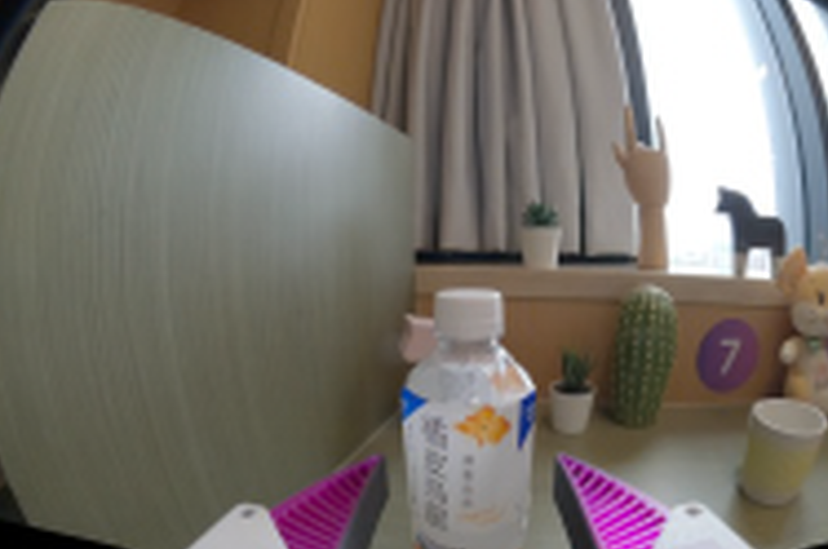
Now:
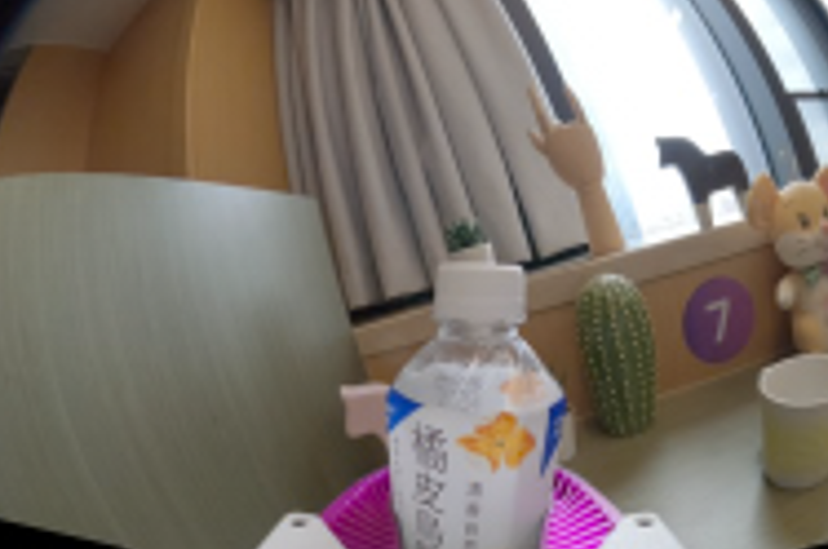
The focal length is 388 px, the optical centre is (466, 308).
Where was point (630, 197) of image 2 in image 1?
[675, 226]
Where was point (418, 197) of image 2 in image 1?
[494, 166]
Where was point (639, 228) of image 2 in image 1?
[675, 256]
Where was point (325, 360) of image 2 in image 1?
[389, 288]
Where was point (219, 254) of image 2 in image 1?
[337, 165]
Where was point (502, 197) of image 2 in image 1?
[569, 190]
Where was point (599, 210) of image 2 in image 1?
[656, 231]
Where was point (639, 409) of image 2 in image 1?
[647, 406]
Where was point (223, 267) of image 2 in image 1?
[337, 178]
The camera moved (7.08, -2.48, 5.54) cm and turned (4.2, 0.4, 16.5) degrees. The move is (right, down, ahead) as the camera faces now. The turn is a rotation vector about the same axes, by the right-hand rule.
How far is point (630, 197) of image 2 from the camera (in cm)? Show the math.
Match in image 1: (675, 226)
Lens distortion: too large to triangulate
Depth by eye: about 97.6 cm
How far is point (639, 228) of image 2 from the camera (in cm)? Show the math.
Match in image 1: (675, 256)
Lens distortion: too large to triangulate
Depth by eye: about 97.8 cm
